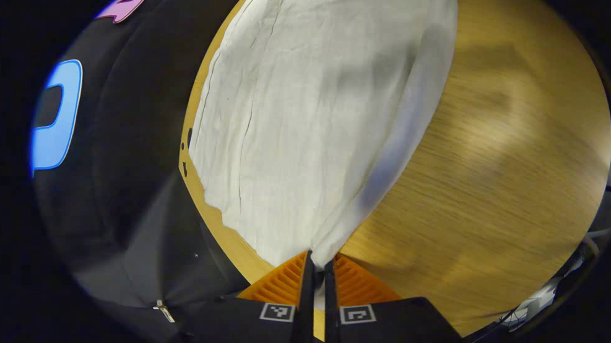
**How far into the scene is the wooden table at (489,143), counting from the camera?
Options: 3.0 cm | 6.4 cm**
6.4 cm

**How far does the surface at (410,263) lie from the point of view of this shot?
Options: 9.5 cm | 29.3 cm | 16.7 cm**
9.5 cm

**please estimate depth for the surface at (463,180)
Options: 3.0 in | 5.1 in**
3.0 in

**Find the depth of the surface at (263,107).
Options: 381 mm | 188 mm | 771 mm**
188 mm

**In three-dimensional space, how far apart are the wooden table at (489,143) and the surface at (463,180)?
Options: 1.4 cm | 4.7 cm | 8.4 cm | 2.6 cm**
2.6 cm

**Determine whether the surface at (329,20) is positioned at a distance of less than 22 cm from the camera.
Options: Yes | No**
Yes

